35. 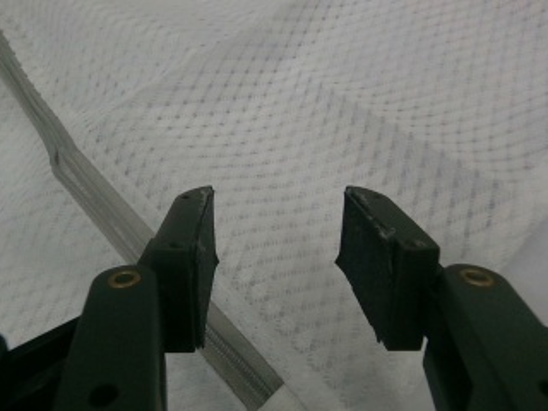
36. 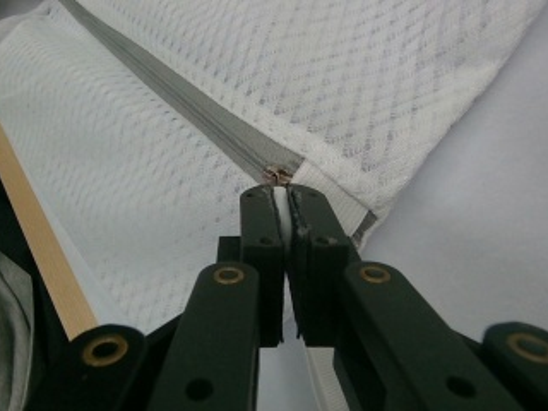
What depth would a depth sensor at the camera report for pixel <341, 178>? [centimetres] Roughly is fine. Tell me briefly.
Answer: About 11 cm from the camera.
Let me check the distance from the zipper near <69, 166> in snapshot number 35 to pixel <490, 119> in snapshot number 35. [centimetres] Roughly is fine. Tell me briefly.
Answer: Roughly 19 cm in a straight line.
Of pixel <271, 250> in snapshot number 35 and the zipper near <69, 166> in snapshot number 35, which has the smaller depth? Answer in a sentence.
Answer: The closer one is pixel <271, 250> in snapshot number 35.
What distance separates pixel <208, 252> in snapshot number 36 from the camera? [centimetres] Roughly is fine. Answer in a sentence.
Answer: Its depth is about 14 cm.
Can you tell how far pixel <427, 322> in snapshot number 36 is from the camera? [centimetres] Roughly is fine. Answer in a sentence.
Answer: Its depth is about 6 cm.
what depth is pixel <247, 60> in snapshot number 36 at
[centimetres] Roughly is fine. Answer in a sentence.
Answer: I'd estimate 17 cm.
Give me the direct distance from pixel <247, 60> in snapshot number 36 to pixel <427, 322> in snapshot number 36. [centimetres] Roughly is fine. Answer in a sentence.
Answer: The distance is about 15 cm.
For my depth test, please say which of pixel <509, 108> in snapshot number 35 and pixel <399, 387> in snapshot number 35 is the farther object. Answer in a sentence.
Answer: Pixel <509, 108> in snapshot number 35 is farther.
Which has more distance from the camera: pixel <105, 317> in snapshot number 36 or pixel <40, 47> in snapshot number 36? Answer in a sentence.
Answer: I think pixel <40, 47> in snapshot number 36.
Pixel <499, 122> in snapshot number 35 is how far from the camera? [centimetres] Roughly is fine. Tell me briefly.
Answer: 17 cm from the camera.
